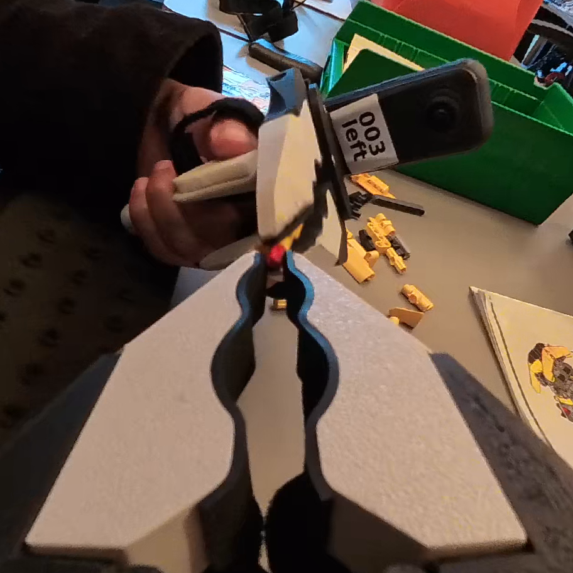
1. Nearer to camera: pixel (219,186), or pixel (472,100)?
pixel (219,186)
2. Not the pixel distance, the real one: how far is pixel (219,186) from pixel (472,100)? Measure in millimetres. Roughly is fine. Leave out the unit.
141
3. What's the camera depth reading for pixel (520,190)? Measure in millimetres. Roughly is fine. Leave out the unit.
549
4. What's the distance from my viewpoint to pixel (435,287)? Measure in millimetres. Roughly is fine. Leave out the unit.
415
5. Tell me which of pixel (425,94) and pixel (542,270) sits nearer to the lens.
pixel (425,94)
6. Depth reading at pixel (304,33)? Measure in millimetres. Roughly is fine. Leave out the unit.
817
